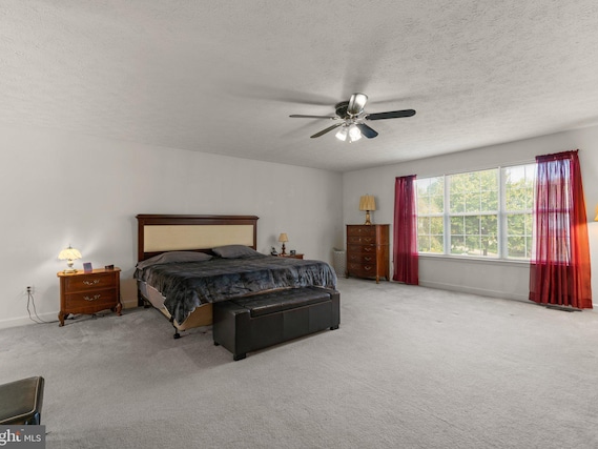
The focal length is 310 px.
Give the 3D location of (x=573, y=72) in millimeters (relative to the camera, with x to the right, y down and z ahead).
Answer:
(2410, -1338, 2601)

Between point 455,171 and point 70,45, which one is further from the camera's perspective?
point 455,171

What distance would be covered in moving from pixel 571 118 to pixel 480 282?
110 inches

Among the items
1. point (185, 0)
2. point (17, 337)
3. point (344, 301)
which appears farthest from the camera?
point (344, 301)

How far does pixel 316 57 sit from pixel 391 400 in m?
2.63

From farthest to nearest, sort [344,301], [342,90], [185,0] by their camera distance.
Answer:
[344,301] > [342,90] > [185,0]

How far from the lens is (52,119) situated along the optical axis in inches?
152

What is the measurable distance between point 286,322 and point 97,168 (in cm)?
368

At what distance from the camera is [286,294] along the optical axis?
3509mm

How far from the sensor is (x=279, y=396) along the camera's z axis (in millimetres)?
2219

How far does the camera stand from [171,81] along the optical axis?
2876 millimetres

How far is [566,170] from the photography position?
14.0 ft

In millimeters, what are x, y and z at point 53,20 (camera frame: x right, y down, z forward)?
(-1586, -1318, 2031)

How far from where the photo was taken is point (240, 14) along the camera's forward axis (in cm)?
194

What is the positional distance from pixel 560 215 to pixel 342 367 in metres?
4.04

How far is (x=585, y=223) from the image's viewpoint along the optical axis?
4.14 m

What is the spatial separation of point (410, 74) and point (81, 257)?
15.7 feet

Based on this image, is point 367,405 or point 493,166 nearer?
point 367,405

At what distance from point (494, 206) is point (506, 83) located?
9.52 ft

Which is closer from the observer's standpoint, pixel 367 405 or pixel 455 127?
pixel 367 405

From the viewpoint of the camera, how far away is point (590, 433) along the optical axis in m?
1.74

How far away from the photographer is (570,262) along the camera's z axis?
4.21 m

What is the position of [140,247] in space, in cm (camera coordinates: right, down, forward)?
(-247, 36, 485)
